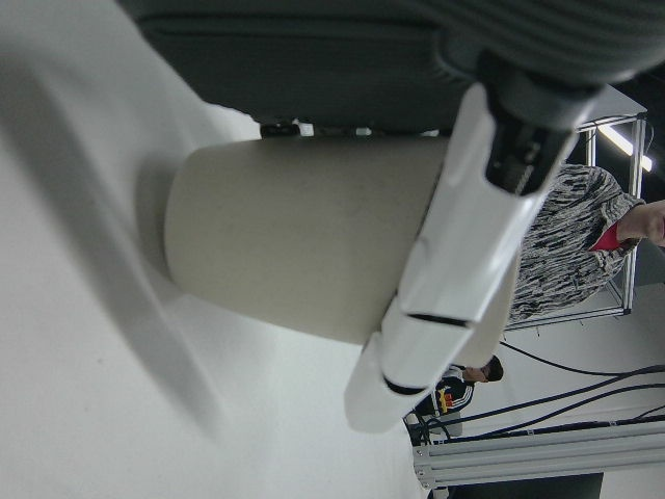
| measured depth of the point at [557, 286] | 154.1 cm. |
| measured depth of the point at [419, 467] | 69.3 cm. |
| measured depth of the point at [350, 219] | 11.5 cm. |
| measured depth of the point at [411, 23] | 6.9 cm. |
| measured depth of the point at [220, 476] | 17.8 cm. |
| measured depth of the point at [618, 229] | 144.2 cm. |
